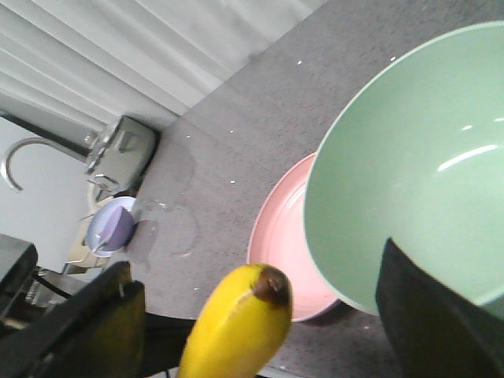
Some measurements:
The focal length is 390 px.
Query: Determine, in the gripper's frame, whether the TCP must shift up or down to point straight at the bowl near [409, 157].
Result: Down
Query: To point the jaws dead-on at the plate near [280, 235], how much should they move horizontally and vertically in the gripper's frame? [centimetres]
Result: 3.3 centimetres to the right, 16.2 centimetres down
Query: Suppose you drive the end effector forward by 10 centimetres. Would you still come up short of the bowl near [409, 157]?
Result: Yes
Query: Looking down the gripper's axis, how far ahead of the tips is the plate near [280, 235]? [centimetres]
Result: Roughly 32.7 centimetres
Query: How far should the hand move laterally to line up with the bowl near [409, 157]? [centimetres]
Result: 12.9 centimetres to the right
